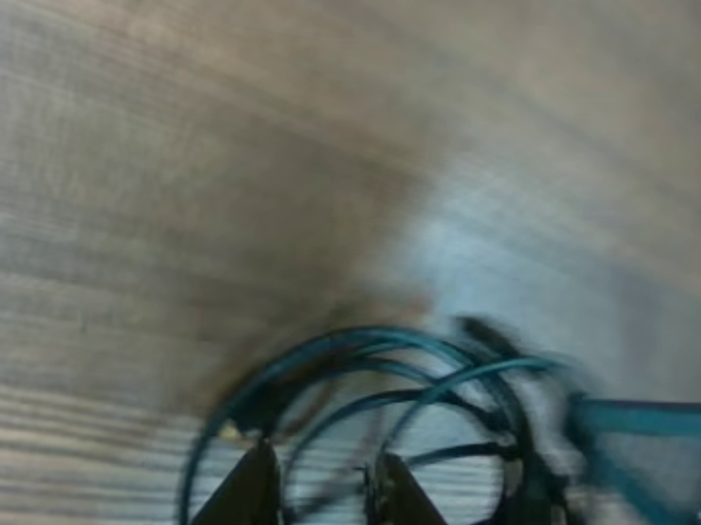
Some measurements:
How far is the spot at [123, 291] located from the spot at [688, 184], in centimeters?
34.8

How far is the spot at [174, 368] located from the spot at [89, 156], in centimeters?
8.5

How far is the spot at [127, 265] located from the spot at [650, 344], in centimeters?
33.4

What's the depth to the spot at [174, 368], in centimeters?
24.5

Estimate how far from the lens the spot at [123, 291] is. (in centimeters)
23.0

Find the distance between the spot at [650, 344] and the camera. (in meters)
0.415

